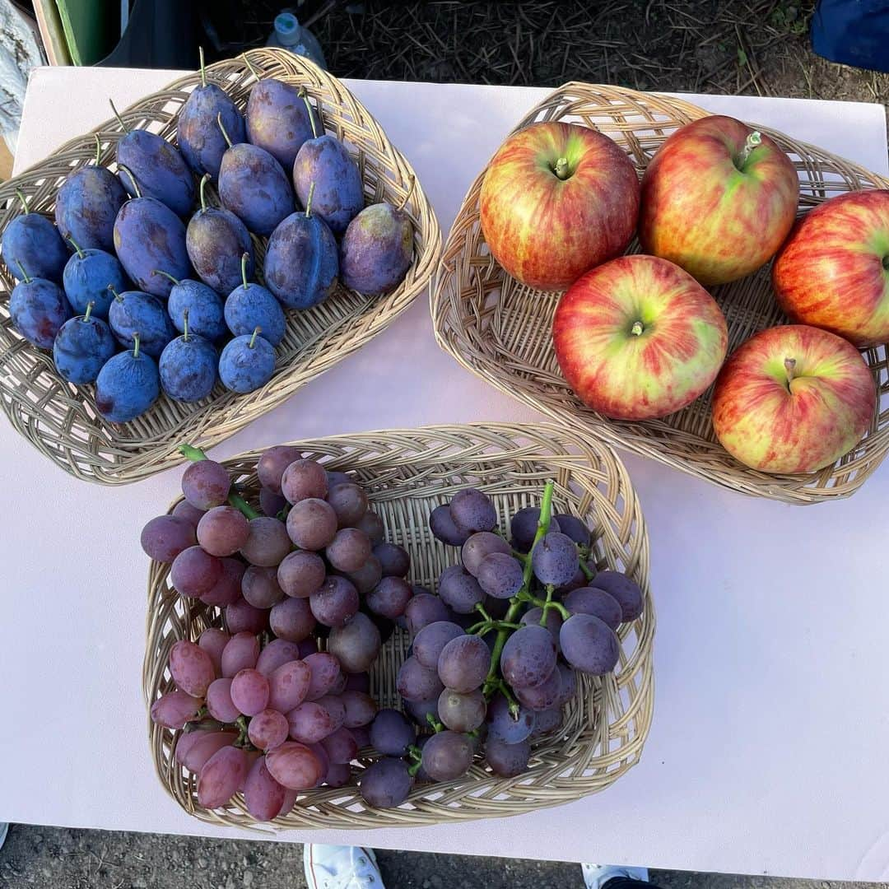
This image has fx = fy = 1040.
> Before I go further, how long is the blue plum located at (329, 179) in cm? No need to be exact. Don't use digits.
seven centimetres
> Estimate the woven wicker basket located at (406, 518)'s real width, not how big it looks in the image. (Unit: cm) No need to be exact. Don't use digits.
twenty-seven centimetres
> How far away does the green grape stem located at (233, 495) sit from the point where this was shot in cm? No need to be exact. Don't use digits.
fifty centimetres
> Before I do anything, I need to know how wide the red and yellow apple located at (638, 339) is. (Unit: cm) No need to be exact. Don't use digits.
nine centimetres
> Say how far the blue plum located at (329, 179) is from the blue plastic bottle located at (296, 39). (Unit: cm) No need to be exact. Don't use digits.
thirty-nine centimetres
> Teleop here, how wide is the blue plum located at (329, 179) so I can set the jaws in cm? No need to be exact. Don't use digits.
three centimetres
